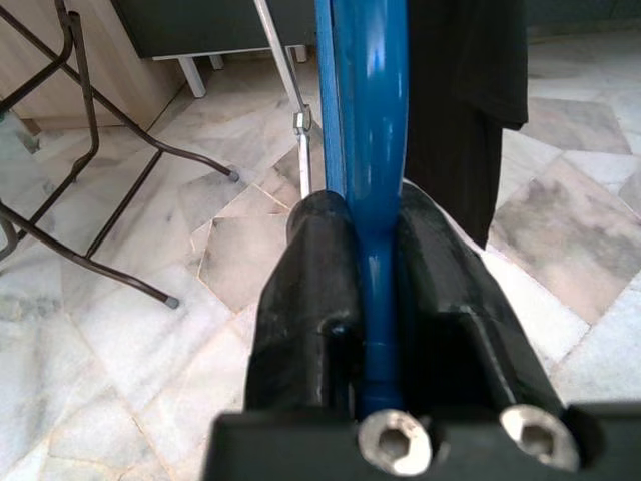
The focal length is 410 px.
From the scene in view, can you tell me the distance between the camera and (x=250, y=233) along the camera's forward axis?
1.122 meters

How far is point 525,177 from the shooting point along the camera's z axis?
3.598 feet

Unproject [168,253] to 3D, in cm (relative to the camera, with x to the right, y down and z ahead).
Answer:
(-42.1, 5.3, 113.0)

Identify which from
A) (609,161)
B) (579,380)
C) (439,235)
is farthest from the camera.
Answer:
(609,161)

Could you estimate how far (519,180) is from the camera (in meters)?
1.092

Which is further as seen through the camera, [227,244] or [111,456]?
[227,244]

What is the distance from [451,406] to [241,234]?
3.571ft

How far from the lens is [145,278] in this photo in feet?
3.555

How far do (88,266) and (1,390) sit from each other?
0.349m

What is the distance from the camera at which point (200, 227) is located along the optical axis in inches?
46.26

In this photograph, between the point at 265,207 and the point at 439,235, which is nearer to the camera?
the point at 439,235

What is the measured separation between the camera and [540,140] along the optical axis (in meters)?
1.185

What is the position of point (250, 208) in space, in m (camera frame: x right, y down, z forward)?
(-0.202, -0.074, 1.191)

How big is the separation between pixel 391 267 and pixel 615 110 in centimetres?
150.0

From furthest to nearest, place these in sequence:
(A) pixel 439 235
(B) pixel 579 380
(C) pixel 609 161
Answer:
(C) pixel 609 161 → (B) pixel 579 380 → (A) pixel 439 235

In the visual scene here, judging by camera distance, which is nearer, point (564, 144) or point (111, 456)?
point (111, 456)

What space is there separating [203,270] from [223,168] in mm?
359

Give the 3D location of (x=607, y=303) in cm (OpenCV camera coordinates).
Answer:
(60.1, 14.5, 83.5)

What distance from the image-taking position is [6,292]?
1.146 metres

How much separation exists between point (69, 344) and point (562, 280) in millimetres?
1168

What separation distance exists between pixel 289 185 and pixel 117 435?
76.5 centimetres

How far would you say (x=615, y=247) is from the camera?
0.915m

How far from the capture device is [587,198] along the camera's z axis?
39.93 inches
